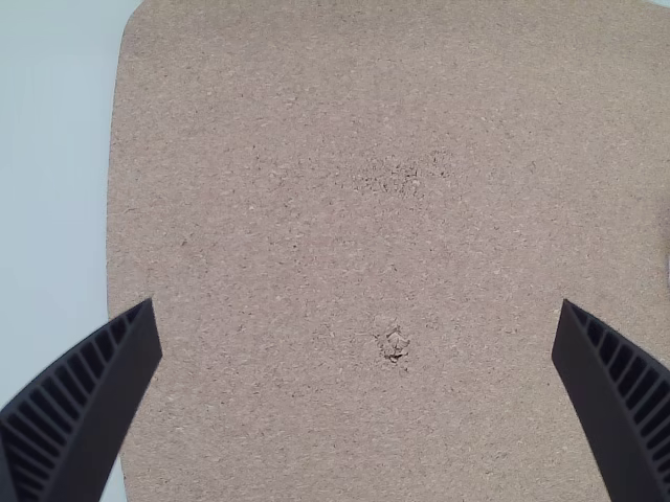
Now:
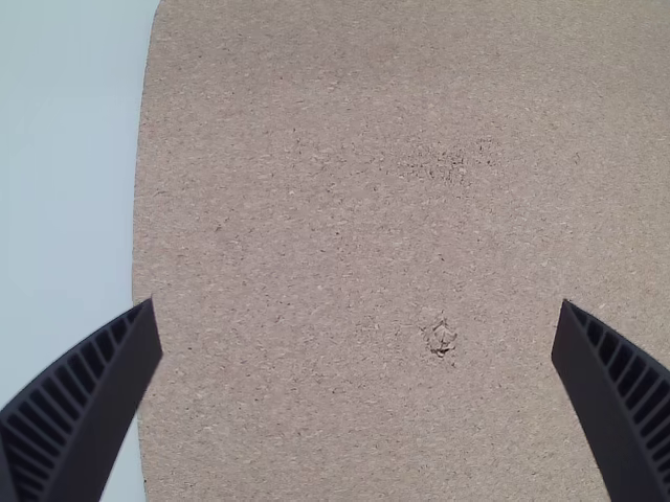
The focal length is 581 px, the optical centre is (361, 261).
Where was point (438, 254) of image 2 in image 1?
[391, 264]
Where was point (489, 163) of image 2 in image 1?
[442, 175]
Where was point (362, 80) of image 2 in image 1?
[320, 95]
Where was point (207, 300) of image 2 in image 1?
[175, 311]
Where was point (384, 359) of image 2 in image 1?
[340, 364]
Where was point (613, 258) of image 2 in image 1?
[568, 265]
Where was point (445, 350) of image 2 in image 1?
[398, 356]
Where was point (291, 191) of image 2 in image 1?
[251, 207]
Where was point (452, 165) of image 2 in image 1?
[406, 178]
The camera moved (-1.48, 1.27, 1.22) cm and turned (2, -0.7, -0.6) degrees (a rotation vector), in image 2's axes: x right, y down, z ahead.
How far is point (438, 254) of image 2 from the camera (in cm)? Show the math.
Match in image 1: (391, 264)
Lens distortion: small
Corrected for the turn = (391, 264) rotated by (-2, 0.7, 0.6) degrees = (398, 285)
Disparity in x = 398 - 438 = -40 px
Pixels from centre = 398 - 361 = 37 px
Depth = (focal length · move right - pixels from centre · move ahead) / disparity = (581 · (-1.48) - 37 · 1.22) / (-40) = (-859.88 - 45.14) / (-40) = -905.02 / (-40) = 22.6 cm
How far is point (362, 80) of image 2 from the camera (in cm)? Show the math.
Match in image 1: (320, 95)
Lens distortion: too large to triangulate
Depth by eye ≈ 23.8 cm
